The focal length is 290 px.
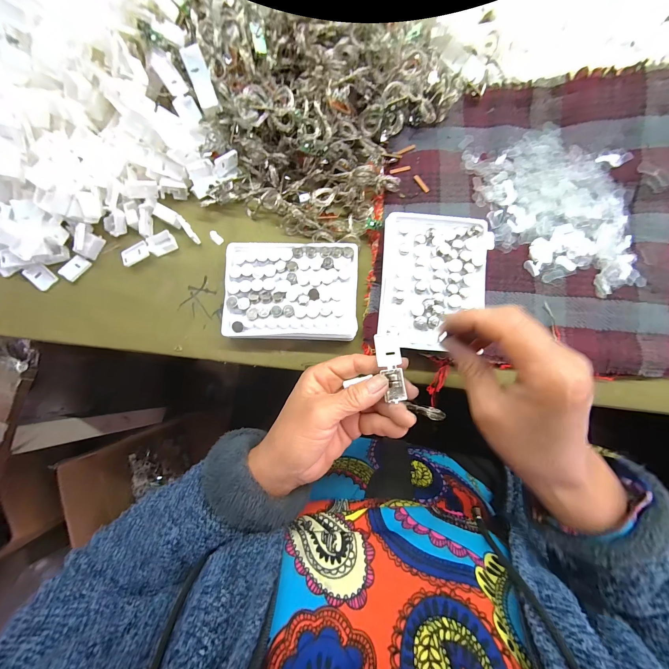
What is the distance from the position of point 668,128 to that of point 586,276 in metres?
0.159

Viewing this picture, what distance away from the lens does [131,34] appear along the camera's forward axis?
261 millimetres

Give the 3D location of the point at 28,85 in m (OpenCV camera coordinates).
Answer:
(-0.279, -0.227, 0.260)

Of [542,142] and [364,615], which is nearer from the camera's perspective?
[364,615]

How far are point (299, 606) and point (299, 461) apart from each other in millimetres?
87

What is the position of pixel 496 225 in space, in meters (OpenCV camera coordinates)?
(0.163, -0.110, 0.288)

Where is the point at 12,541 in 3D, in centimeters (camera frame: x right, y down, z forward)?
(-77.1, 49.5, 68.3)

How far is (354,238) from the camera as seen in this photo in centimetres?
29.6

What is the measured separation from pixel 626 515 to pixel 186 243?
16.81 inches

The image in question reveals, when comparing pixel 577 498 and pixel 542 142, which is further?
pixel 542 142

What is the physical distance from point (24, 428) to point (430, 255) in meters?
0.580

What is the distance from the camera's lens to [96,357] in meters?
0.923

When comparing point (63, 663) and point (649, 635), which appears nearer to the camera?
point (63, 663)

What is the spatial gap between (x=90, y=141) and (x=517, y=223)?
0.429 m

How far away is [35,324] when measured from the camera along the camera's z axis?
30.8cm

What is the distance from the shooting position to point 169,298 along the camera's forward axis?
0.300 meters

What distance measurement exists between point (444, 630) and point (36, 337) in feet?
1.469

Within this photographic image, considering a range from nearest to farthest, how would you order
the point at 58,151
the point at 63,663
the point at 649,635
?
the point at 63,663
the point at 649,635
the point at 58,151

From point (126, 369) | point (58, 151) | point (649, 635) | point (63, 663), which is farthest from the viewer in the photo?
point (126, 369)

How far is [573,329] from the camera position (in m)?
0.273

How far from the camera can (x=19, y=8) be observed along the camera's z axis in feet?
0.762

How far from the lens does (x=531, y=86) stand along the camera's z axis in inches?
11.69

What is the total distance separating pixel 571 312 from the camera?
0.897ft
